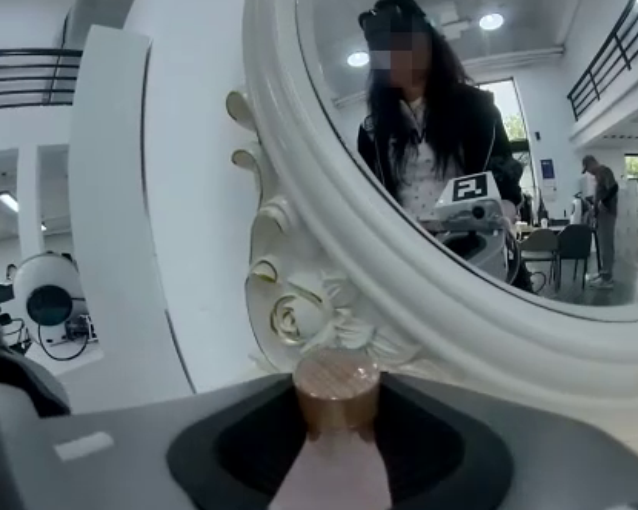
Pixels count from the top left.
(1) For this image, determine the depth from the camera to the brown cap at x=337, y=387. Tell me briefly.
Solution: Maybe 8.8 cm.
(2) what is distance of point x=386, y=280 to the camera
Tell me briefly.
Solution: Approximately 14.0 cm.
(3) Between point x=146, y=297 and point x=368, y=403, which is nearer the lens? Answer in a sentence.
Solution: The closer one is point x=368, y=403.
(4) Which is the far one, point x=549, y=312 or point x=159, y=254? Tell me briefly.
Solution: Point x=159, y=254, I'd say.
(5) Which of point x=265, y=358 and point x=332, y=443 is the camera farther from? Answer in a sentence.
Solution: Point x=265, y=358 is more distant.
